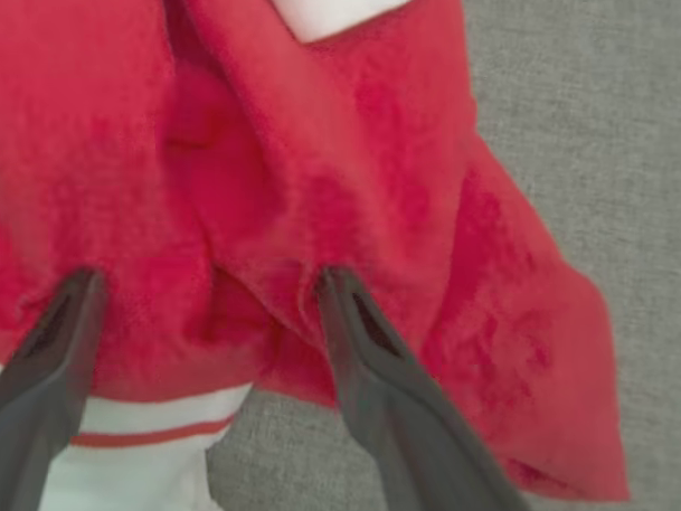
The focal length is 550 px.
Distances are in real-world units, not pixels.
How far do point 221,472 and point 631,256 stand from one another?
0.107 meters

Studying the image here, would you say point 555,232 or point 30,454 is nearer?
point 30,454

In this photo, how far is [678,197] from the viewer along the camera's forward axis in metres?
0.150

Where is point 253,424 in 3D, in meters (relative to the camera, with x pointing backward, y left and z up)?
(-0.128, 0.020, -0.040)

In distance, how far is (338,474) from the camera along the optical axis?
0.129 m

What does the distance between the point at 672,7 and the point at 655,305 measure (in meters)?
0.076

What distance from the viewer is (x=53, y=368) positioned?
0.232 feet

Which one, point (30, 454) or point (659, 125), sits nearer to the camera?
point (30, 454)

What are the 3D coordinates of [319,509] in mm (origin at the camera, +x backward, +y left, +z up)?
(-127, 5, -58)

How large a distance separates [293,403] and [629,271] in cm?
8.3

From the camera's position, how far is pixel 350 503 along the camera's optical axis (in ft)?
0.422

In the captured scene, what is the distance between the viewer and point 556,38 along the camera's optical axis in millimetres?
153

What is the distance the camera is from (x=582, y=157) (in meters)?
0.148

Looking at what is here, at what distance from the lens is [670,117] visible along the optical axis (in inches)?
6.02

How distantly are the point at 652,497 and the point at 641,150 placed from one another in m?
0.079

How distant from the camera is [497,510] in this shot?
6.8 centimetres

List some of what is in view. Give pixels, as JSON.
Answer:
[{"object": "garment", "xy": [34, 121]}]
